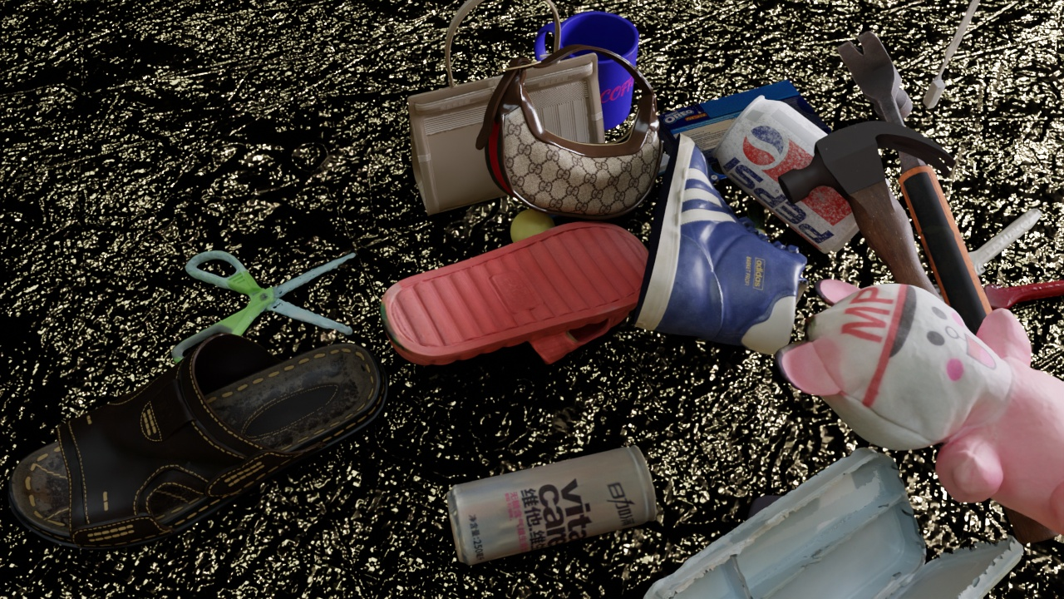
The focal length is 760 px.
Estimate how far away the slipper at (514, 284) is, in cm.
61.2
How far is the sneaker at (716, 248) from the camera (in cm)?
61.7
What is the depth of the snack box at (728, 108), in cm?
74.6
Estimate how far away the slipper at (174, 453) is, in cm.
54.5
